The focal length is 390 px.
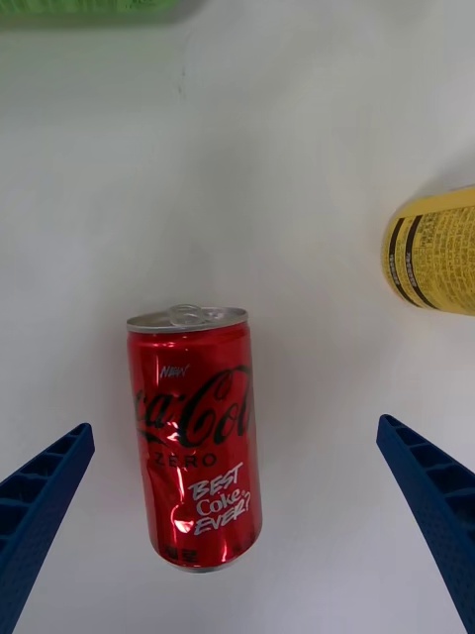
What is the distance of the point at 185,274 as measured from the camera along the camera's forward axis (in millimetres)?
190

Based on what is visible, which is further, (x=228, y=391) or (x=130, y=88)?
(x=130, y=88)

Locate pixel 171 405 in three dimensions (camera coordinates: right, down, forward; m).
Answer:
(-0.024, 0.033, 0.146)

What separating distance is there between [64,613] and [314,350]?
186mm

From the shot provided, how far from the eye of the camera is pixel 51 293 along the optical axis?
175mm

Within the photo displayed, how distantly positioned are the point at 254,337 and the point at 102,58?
0.478 ft

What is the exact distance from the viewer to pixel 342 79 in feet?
0.654

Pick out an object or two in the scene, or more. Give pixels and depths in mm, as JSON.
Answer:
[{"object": "shiny red can", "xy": [196, 436], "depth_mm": 148}, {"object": "yellow-orange bottle", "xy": [431, 250], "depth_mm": 177}]

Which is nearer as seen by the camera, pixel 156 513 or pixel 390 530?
pixel 156 513

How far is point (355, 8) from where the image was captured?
0.645 ft

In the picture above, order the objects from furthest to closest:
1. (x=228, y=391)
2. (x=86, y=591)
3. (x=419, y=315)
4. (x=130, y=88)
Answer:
(x=419, y=315)
(x=86, y=591)
(x=130, y=88)
(x=228, y=391)

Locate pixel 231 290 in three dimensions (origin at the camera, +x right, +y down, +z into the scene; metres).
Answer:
(-0.003, -0.014, 0.197)

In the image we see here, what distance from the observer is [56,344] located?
0.178 metres

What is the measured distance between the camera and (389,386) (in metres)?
0.230

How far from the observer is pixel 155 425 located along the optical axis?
0.494ft

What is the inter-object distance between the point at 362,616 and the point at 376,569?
3.3 centimetres

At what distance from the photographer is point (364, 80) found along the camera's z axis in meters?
0.202

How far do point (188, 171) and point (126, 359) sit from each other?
95 mm
